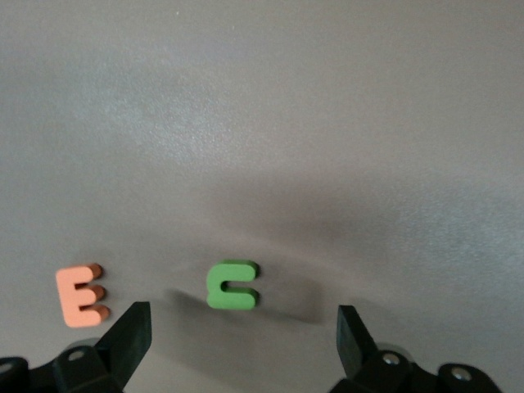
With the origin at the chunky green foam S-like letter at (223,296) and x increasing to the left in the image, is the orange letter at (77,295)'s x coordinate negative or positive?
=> positive
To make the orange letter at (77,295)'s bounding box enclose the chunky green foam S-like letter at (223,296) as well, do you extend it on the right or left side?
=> right
